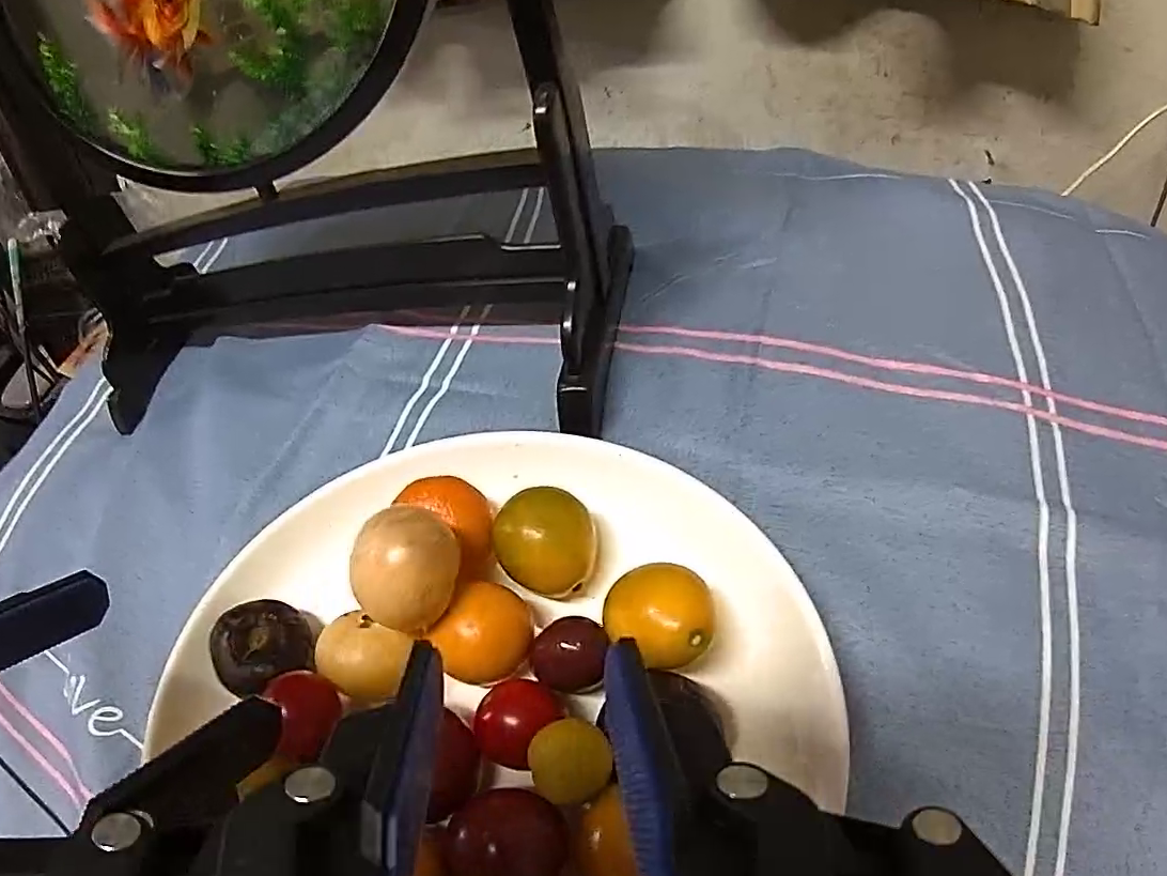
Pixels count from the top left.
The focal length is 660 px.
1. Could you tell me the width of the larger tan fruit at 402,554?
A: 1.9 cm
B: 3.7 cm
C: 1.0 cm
B
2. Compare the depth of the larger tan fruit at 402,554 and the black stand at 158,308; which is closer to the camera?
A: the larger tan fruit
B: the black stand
A
